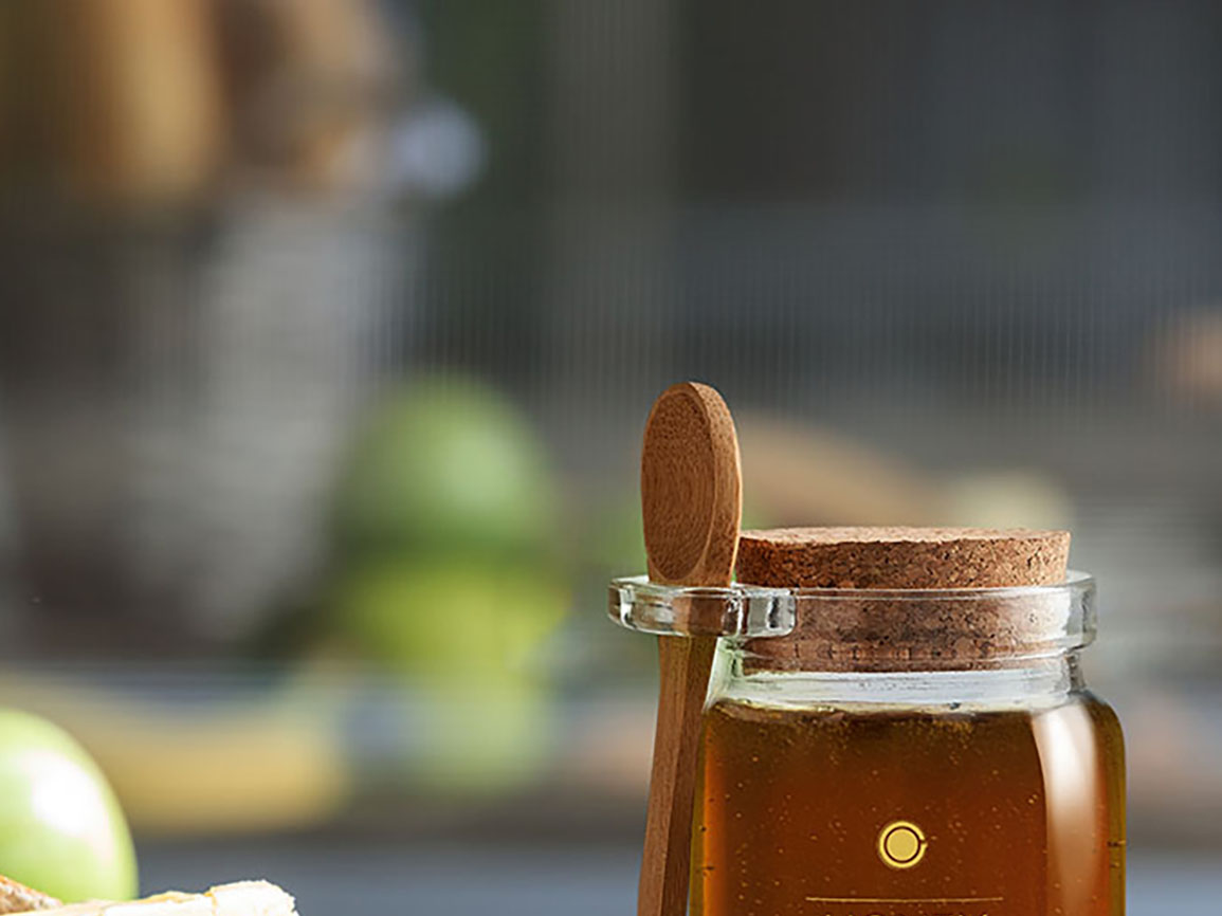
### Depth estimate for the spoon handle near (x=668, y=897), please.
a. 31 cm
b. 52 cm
b

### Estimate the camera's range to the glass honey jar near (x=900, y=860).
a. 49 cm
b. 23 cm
a

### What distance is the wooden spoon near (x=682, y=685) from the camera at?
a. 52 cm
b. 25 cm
a

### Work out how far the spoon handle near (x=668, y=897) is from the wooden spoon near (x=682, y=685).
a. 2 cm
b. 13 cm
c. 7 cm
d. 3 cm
d

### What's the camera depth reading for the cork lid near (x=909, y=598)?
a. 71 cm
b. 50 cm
b

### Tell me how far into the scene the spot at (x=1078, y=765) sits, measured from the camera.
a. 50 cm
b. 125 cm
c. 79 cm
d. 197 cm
a

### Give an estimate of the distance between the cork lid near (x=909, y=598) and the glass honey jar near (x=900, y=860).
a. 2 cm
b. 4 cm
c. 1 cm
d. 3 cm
b

